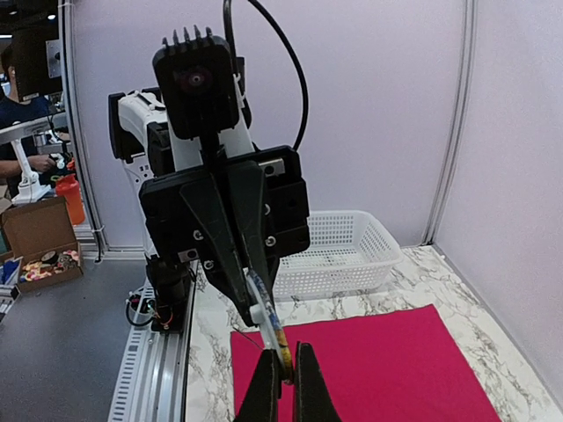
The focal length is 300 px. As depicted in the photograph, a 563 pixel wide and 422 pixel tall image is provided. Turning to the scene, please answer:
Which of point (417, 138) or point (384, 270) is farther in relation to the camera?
point (417, 138)

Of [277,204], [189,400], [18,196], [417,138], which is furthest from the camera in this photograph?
[18,196]

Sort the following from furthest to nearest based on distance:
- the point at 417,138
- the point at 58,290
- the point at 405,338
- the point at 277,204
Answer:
1. the point at 417,138
2. the point at 58,290
3. the point at 405,338
4. the point at 277,204

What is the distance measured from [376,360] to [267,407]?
1.787 ft

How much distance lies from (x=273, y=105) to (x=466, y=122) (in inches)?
21.76

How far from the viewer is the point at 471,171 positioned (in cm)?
72.2

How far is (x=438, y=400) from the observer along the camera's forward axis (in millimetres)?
413

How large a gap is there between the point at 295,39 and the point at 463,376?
0.805m

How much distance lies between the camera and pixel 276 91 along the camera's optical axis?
0.675 metres

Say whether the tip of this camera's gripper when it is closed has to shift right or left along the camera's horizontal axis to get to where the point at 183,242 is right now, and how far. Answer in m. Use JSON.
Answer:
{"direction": "left", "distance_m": 0.059}

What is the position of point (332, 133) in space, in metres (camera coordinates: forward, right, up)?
(0.744, 0.149, 0.192)

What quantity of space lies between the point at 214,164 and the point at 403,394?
1.686 ft

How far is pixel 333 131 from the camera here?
74.2cm

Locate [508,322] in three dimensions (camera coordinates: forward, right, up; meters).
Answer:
(0.554, 0.573, -0.277)

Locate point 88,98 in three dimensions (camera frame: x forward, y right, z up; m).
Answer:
(0.611, -0.454, 0.271)

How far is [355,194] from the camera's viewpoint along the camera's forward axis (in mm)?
838

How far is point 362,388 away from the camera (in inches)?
18.00

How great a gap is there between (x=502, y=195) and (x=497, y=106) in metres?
0.225

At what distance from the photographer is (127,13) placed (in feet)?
1.758

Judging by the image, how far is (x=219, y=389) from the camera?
455mm

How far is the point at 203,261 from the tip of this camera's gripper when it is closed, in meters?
0.096

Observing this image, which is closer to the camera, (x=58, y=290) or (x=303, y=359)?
(x=303, y=359)

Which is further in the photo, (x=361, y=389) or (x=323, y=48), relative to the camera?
(x=323, y=48)

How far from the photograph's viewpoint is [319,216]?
835 mm

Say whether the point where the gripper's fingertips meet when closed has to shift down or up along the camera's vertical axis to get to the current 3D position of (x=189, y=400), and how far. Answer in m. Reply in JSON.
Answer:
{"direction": "down", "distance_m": 0.270}

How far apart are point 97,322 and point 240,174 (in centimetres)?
60.5

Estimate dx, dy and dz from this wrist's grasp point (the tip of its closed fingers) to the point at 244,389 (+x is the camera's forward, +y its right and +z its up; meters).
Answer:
(0.361, -0.051, -0.257)
